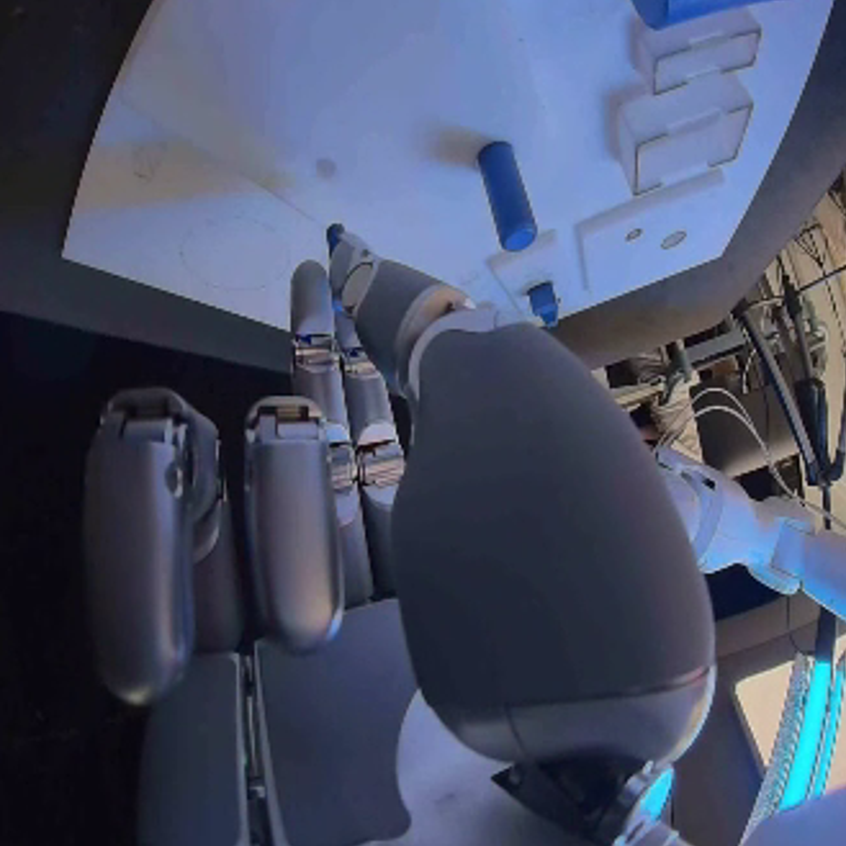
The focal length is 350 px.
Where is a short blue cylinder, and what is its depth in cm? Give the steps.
Position in the image: (505, 194)
Edges: (493, 145), (521, 247)
Span in the image = √((521 - 493)² + (247 - 145)²) = 106 px
True span ≈ 3.9 cm
Depth = focal length × true span / span in the image = 350 × 3.9 / 106 = 12.9 cm
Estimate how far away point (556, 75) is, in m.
0.115
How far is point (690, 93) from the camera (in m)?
0.105
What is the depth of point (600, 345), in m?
0.509
